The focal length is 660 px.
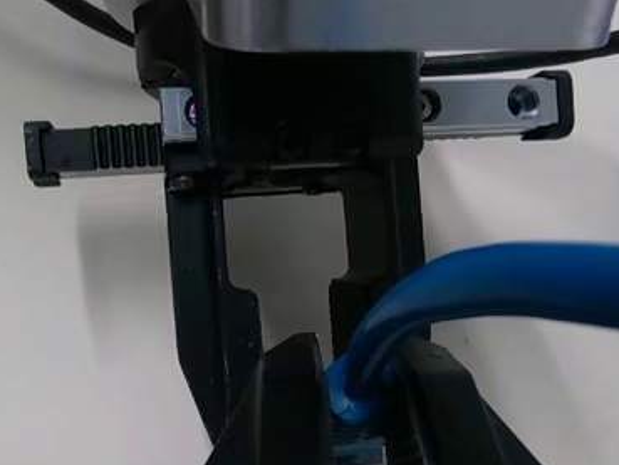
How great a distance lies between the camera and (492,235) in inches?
7.15

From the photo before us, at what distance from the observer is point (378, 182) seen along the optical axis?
126 millimetres

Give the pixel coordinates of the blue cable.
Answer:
(591, 284)

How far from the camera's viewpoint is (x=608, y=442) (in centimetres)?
15.6

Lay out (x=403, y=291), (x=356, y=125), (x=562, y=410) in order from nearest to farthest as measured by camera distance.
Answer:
(x=403, y=291)
(x=356, y=125)
(x=562, y=410)

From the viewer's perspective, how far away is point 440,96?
0.132 metres

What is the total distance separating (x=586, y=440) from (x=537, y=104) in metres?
0.080

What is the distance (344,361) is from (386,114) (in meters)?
0.048

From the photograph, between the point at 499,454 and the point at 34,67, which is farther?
the point at 34,67

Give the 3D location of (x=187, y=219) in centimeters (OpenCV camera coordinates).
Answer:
(-2.2, -0.2, 12.1)

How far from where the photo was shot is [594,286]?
51 millimetres

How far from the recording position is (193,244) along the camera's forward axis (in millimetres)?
121

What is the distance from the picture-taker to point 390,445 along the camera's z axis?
80 mm

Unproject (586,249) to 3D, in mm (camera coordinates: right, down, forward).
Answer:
(22, 1, 53)

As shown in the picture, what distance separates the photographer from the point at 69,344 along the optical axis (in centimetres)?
14.8

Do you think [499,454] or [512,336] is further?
[512,336]

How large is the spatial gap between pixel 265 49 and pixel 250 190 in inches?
2.30
